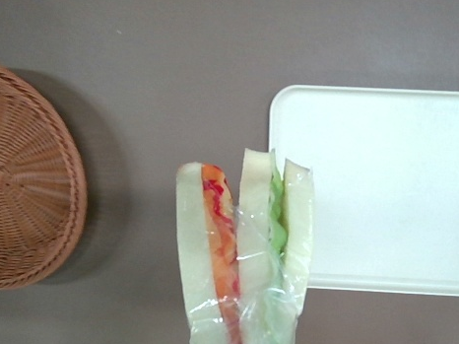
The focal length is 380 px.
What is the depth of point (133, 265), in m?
0.55
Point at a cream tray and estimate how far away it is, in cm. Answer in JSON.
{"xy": [427, 187], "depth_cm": 49.8}
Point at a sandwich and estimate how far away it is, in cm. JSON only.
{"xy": [243, 267], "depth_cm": 15.6}
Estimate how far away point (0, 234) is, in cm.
53.3
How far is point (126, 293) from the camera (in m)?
0.56
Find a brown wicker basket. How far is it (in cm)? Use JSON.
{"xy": [14, 178], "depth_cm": 51.1}
